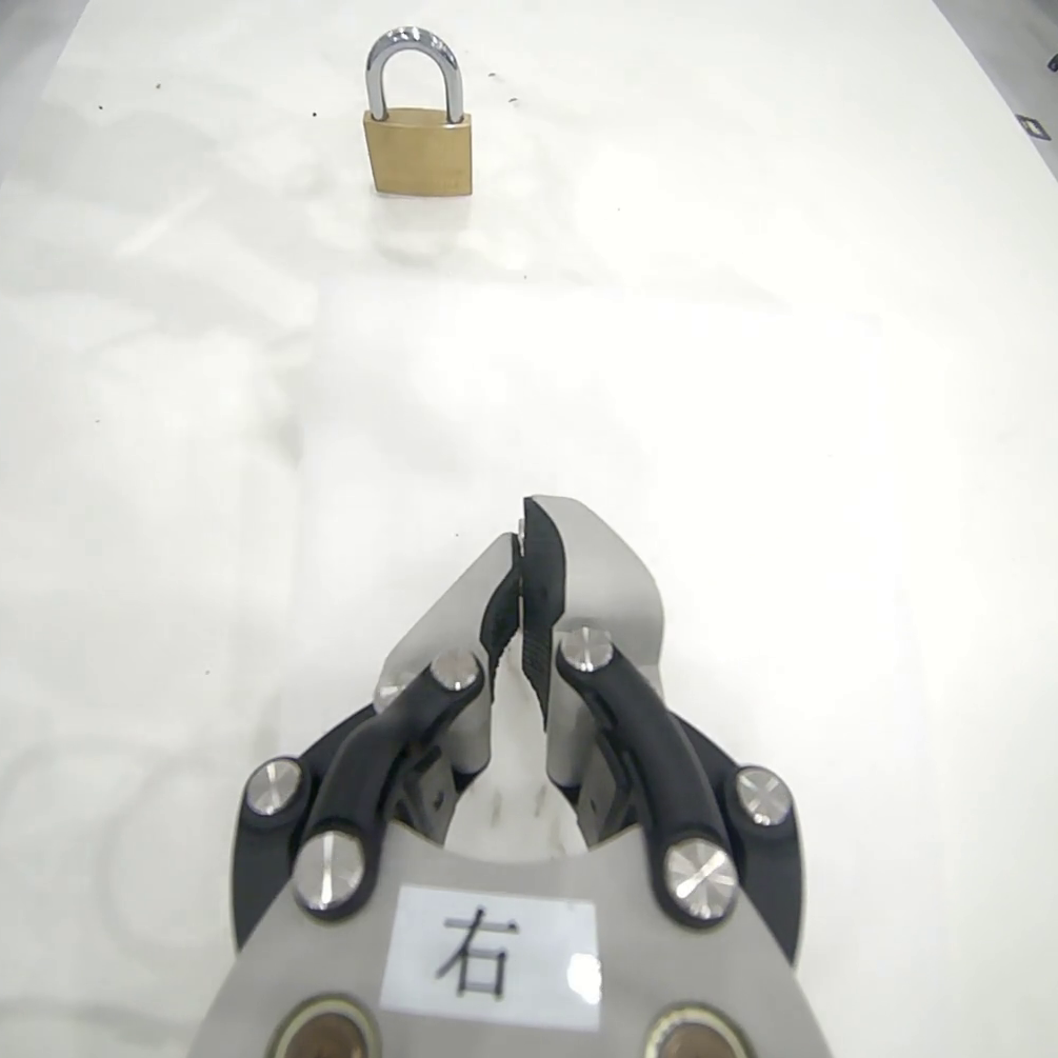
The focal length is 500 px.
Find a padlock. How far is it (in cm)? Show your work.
Pixel: (417, 148)
Edges: (366, 111), (463, 111)
Span in pixels = 463 - 366 = 97 px
Real span: about 4.2 cm
Distance = focal length * real span / span in pixels = 500 * 4.2 / 97 = 21.6 cm
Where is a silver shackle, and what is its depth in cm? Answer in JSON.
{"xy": [398, 40], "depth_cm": 19.0}
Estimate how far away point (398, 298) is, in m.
0.213
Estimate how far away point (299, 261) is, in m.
0.219
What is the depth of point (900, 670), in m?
0.169
